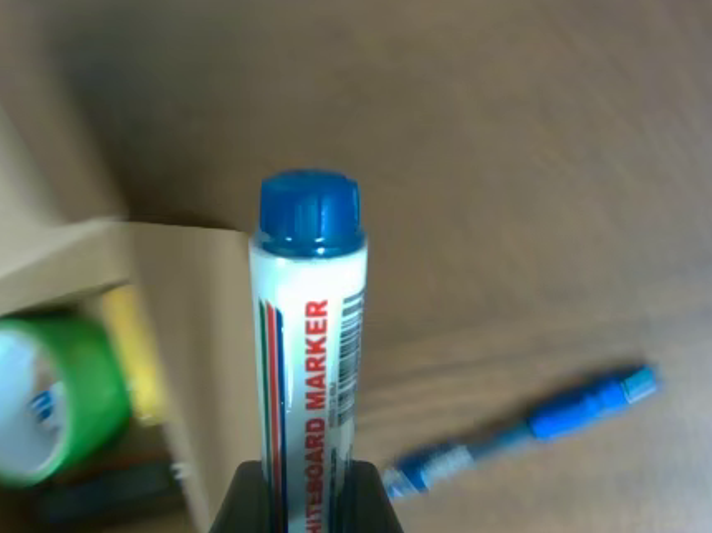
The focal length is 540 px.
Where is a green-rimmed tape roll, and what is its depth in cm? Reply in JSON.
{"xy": [40, 391], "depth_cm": 33.3}
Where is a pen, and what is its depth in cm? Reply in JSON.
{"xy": [606, 396], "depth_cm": 22.5}
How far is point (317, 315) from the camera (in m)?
0.068
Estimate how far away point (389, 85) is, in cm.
25.8
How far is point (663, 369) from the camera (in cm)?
22.5
